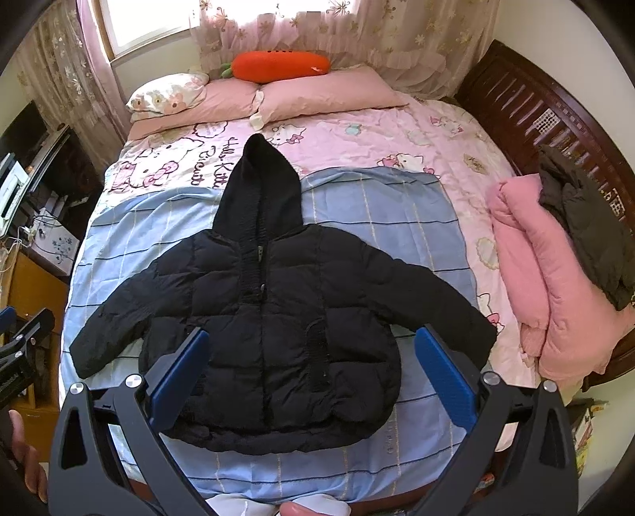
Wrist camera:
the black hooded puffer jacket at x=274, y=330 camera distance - 50.7 centimeters
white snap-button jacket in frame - 0
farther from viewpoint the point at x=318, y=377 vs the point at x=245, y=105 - the point at x=245, y=105
